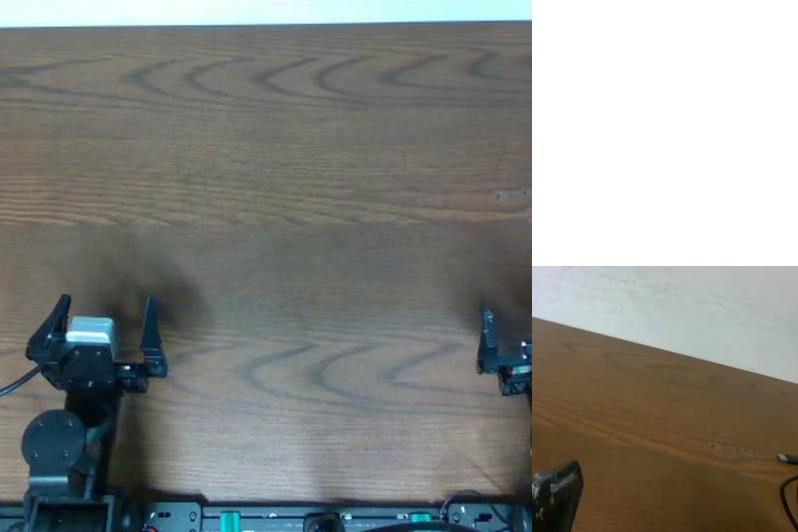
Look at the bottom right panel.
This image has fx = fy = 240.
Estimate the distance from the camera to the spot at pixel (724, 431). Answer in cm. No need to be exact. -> It's about 39 cm away.
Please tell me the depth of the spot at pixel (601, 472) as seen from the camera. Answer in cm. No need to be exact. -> I'd say 29 cm.
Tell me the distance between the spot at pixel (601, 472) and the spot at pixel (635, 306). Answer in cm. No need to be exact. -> Roughly 41 cm in a straight line.
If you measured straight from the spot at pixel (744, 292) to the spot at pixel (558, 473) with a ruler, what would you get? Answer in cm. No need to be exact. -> Approximately 53 cm.
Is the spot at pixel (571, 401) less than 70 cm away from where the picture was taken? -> yes
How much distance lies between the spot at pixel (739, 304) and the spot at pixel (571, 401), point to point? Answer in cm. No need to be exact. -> That's roughly 40 cm.
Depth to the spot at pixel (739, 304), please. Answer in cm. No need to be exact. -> Roughly 52 cm from the viewpoint.
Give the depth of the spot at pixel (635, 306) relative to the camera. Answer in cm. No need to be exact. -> That's 57 cm.
